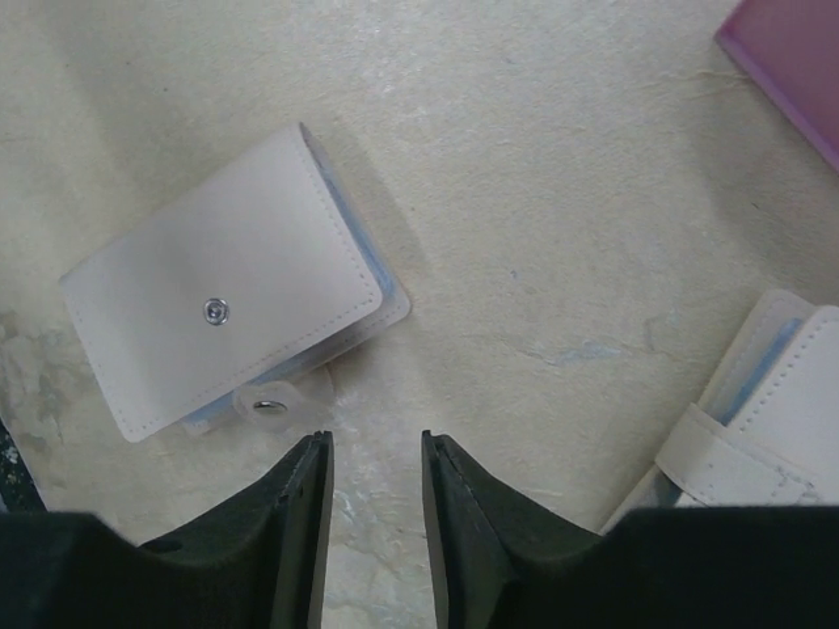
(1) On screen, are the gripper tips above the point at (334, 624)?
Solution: yes
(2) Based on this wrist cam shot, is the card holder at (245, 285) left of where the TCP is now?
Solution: yes
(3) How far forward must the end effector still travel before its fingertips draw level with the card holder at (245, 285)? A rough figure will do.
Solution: ~0.06 m
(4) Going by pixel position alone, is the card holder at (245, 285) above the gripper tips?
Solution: yes
